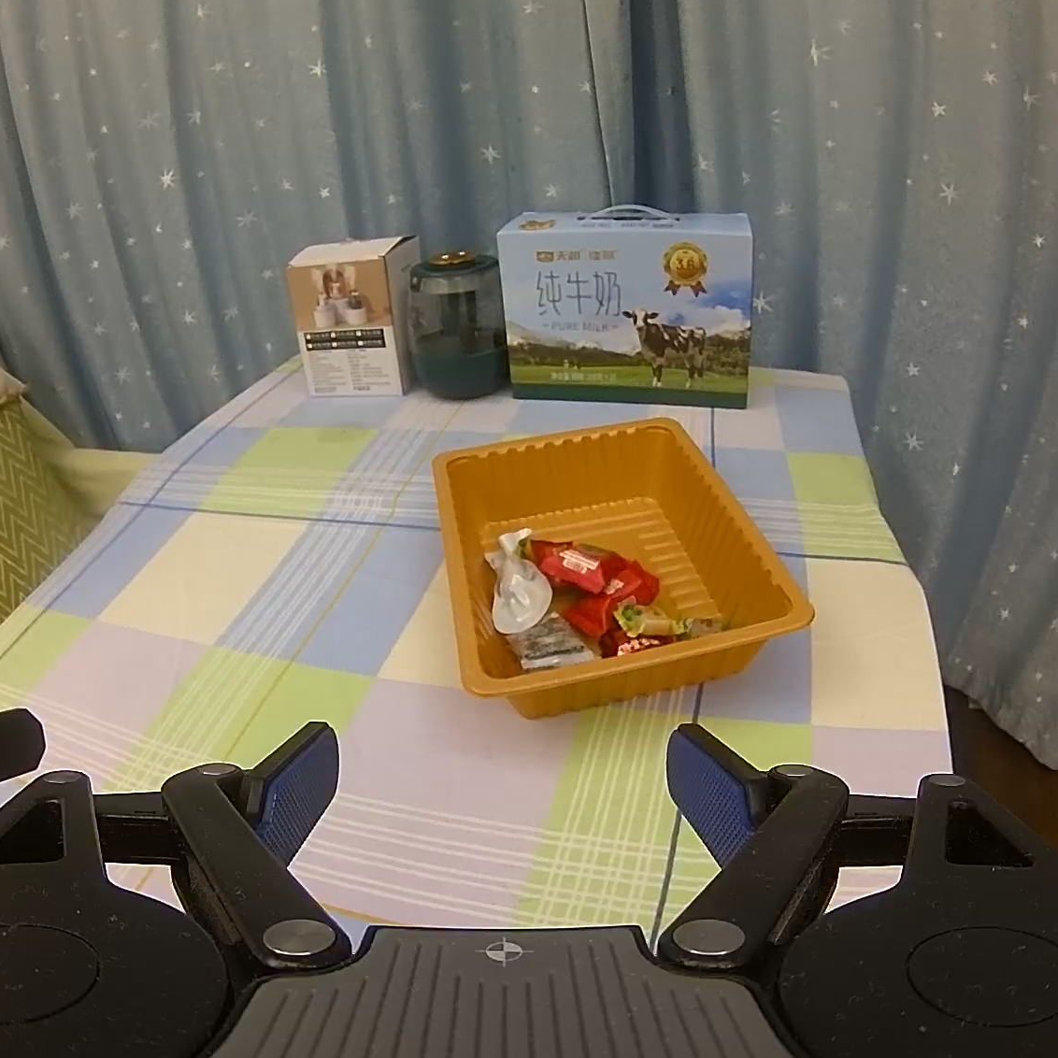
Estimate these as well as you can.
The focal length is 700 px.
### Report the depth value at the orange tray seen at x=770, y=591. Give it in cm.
The camera is 43.4 centimetres from the orange tray seen at x=770, y=591.

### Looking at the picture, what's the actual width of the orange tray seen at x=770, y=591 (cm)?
The orange tray seen at x=770, y=591: about 21.8 centimetres.

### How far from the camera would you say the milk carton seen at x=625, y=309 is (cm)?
Approximately 71.5 centimetres.

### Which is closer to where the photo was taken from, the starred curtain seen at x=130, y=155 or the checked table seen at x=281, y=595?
The checked table, it seems.

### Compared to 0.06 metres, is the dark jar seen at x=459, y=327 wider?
yes

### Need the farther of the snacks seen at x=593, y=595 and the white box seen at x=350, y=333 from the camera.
The white box, I'd say.

